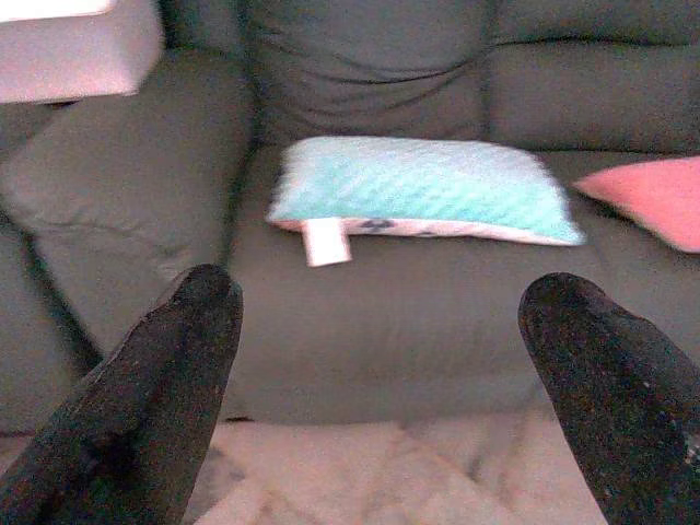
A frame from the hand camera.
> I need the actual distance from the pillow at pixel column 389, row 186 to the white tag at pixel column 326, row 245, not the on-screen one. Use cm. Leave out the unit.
11.8
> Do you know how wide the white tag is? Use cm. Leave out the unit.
5.4
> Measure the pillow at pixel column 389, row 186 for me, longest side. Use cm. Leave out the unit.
39.8
